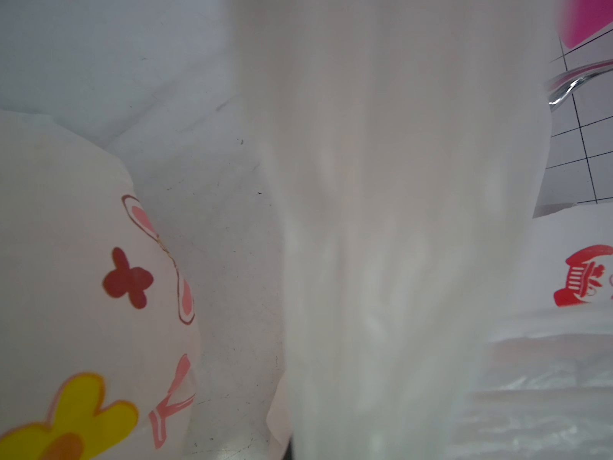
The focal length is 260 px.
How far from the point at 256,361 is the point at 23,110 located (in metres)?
0.209

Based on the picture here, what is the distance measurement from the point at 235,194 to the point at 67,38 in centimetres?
13.3

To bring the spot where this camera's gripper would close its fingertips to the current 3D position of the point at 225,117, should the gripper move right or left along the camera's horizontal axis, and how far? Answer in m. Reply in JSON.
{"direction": "left", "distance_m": 0.070}

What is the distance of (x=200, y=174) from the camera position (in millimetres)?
199

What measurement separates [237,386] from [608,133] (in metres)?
0.718

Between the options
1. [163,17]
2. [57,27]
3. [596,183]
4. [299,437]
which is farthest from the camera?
[596,183]

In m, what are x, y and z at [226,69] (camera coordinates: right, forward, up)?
(-0.066, 0.218, 0.125)

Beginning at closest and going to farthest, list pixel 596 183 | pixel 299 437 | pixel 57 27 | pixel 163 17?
pixel 299 437 → pixel 57 27 → pixel 163 17 → pixel 596 183

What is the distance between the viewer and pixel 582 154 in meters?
0.488

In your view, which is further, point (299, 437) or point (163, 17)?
point (163, 17)

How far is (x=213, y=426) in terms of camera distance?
18.7 centimetres

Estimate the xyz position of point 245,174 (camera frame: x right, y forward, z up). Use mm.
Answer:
(-50, 217, 43)

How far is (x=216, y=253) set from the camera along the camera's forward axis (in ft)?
0.654

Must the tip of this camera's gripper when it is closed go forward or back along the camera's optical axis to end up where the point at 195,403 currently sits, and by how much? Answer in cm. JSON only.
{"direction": "forward", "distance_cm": 8.7}

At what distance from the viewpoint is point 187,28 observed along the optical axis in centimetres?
20.5

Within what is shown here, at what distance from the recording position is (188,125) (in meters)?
0.198

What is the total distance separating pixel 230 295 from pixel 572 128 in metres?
0.693

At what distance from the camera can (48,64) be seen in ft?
0.529

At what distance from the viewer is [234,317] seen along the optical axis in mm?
202

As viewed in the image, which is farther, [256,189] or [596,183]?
[596,183]

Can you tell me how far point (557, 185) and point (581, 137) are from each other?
9.6 centimetres

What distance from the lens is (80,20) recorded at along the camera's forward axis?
172 mm

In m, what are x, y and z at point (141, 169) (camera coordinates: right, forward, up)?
(-0.112, 0.180, 0.038)

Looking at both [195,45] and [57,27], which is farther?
[195,45]

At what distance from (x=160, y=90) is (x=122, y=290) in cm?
15.4

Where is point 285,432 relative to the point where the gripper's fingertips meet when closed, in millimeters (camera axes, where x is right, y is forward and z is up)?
(-20, 111, -101)

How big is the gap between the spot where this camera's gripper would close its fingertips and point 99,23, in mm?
241
